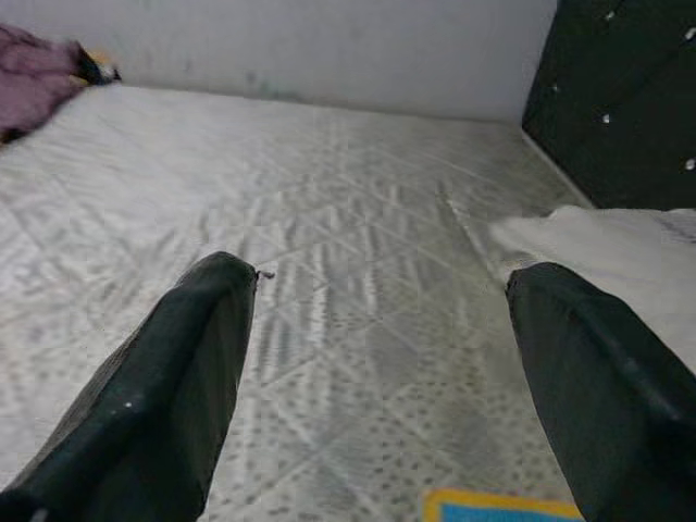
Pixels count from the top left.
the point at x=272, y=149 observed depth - 105.4 centimetres
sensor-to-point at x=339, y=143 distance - 113.0 centimetres
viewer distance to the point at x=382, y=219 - 84.8 centimetres
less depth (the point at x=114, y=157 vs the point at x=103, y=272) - The point at x=103, y=272
